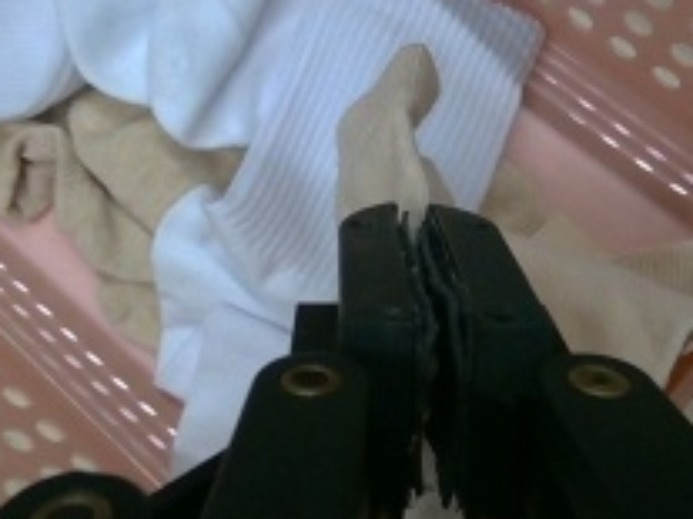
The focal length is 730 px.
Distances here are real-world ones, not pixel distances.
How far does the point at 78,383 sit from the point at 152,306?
3.8 centimetres

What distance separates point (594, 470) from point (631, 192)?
17.9 cm

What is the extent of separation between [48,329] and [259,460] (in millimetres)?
201

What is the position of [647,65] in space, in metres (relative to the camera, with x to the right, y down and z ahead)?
(0.086, -0.056, 0.204)

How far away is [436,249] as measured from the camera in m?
0.103

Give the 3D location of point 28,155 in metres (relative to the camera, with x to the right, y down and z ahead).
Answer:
(-0.102, -0.034, 0.231)

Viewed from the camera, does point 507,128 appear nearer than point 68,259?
Yes

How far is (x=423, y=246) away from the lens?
0.111m

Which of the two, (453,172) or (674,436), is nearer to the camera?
(674,436)

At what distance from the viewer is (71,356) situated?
0.239m

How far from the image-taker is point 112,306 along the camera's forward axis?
0.231 metres

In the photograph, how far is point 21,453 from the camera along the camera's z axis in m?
0.197

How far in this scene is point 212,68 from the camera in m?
0.203

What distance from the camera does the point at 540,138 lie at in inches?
8.93

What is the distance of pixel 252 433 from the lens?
6.6 cm

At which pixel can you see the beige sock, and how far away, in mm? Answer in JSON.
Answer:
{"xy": [92, 179], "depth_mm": 226}

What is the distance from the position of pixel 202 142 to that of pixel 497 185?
87mm

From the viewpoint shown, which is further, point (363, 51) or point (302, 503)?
point (363, 51)
